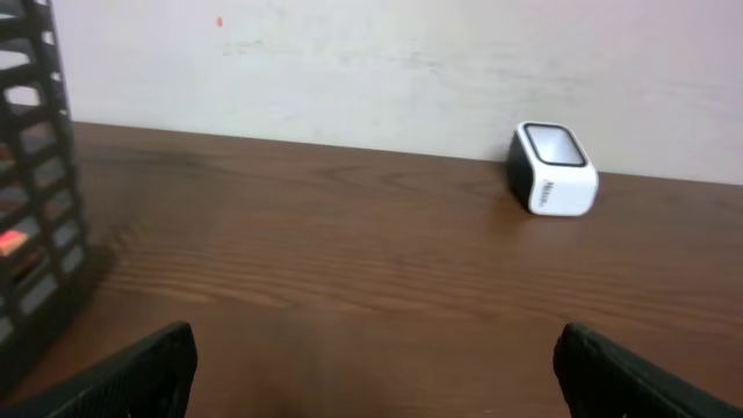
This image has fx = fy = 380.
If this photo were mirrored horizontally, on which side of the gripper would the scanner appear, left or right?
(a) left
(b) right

a

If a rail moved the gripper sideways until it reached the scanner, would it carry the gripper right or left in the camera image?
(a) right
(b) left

a

